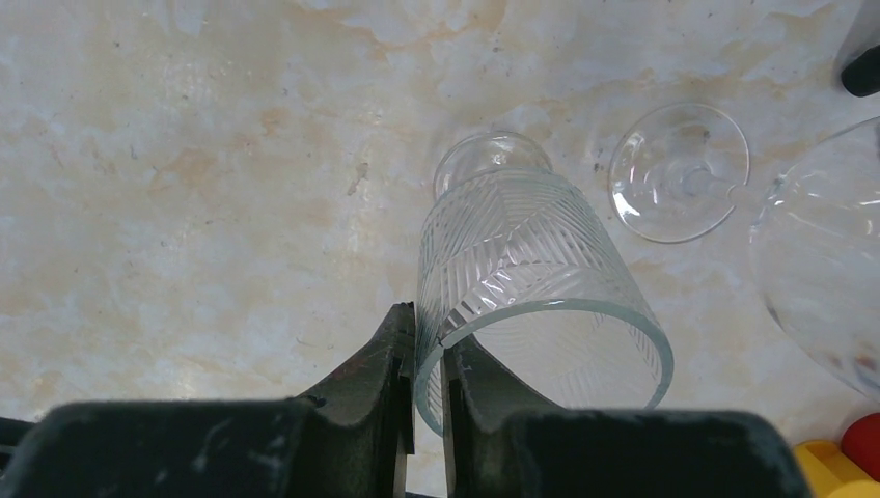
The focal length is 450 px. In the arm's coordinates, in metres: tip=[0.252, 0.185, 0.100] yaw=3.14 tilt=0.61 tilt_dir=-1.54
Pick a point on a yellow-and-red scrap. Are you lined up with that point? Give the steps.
Yellow-and-red scrap: pixel (831, 472)
Going straight down, the gripper lands at: (428, 313)
Offset right in the picture: about 0.223 m
Offset up in the picture: about -0.123 m
Picture right, in the arm's axes = (cos(yaw), sin(yaw)) = (cos(3.14), sin(3.14)) = (-1.000, 0.002)
Picture up, in the arm's axes = (-sin(yaw), cos(yaw)) = (-0.002, -1.000)
Move = offset right * picture right + offset up * picture up = 0.223 * (-1.000, 0.002) + (-0.123) * (-0.002, -1.000) = (-0.223, 0.123) m
Goal = tip + move = (0.252, 0.185) + (-0.223, 0.123) = (0.029, 0.308) m
Distance to move = sqrt((-0.223)^2 + 0.123^2) = 0.255 m
Lined up (within 0.02 m)? 0.255 >= 0.02, so no
